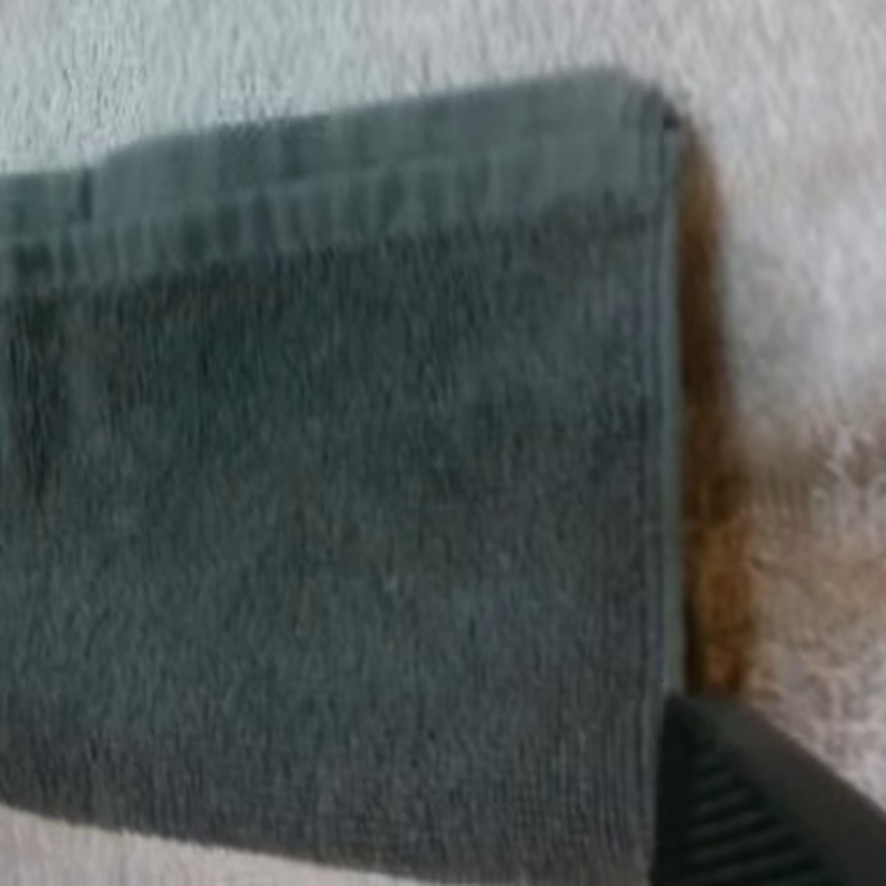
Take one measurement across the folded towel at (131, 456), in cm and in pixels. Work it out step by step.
True span: about 14.6 cm
Opposite edges: (130, 829), (133, 147)
Apparent span = sqrt((133 - 130)^2 + (829 - 147)^2) = 682 px
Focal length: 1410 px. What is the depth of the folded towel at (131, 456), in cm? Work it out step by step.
Distance from the camera = focal length * true span / apparent span = 1410 * 14.6 / 682 = 30.2 cm
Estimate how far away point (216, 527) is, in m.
0.287
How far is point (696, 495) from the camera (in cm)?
24.4
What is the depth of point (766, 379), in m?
0.237
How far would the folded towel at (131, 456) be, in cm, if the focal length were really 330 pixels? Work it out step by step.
Distance from the camera = focal length * true span / apparent span = 330 * 14.6 / 682 = 7.1 cm
